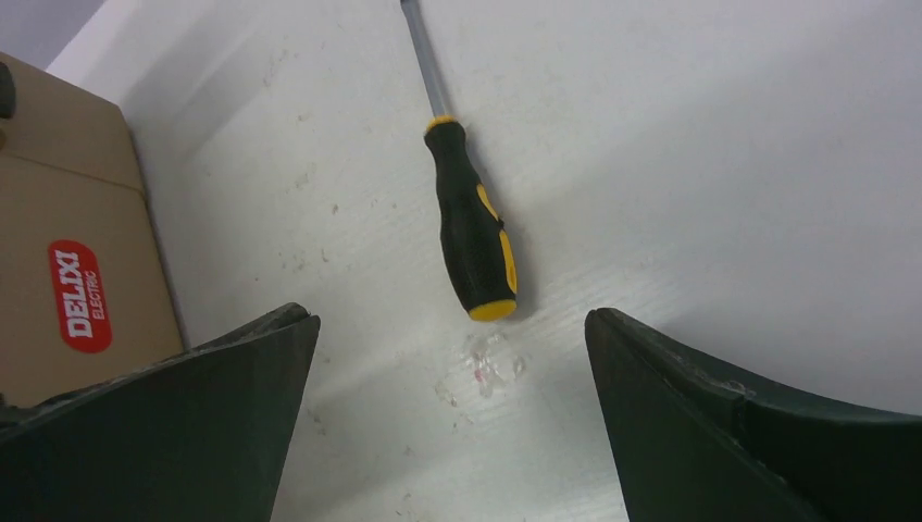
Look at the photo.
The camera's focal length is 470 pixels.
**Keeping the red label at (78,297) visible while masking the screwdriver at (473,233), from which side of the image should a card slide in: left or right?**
Right

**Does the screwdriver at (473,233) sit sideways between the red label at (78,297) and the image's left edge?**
No

